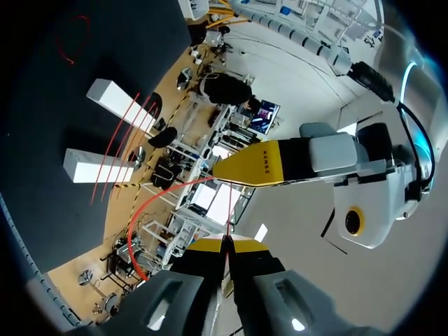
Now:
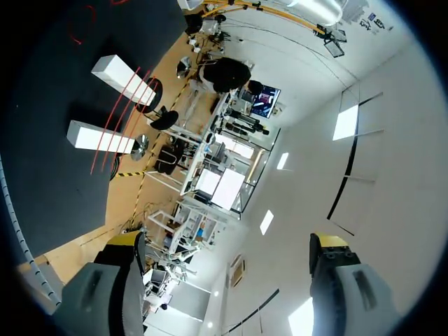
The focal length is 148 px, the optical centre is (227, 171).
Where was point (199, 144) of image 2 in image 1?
[196, 159]
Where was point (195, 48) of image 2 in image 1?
[197, 60]
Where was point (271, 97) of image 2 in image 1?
[270, 113]
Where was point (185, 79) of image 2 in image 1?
[185, 91]
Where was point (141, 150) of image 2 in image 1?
[137, 162]
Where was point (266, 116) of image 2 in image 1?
[264, 132]
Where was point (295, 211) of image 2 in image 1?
[289, 227]
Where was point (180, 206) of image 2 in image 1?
[174, 216]
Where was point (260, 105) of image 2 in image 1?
[258, 121]
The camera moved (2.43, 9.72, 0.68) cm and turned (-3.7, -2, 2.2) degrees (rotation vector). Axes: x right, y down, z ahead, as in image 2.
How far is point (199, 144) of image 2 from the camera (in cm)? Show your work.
In image 1: (196, 159)
Lens distortion: small
Corrected for the turn = (196, 159) rotated by (3.7, 2, -2.2) degrees = (201, 151)
Parallax in y = 151 - 144 = 7 px, too small to triangulate
Estimated depth: about 192.7 cm
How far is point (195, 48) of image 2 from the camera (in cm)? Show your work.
In image 1: (197, 60)
Lens distortion: too large to triangulate
Estimated depth: about 153.9 cm
